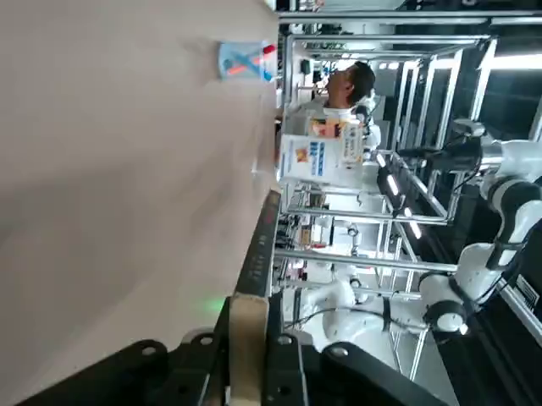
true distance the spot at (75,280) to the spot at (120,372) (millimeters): 312
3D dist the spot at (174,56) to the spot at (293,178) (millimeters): 747
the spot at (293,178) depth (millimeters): 1232
